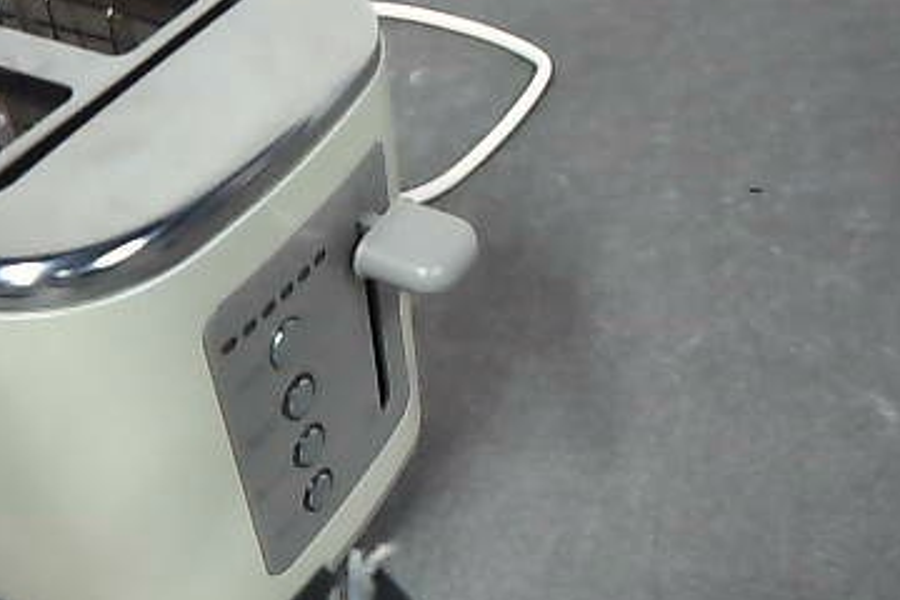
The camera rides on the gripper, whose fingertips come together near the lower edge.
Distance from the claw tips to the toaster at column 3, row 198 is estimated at 16 centimetres.
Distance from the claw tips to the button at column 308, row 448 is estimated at 19 centimetres.
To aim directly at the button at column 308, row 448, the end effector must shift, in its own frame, down.
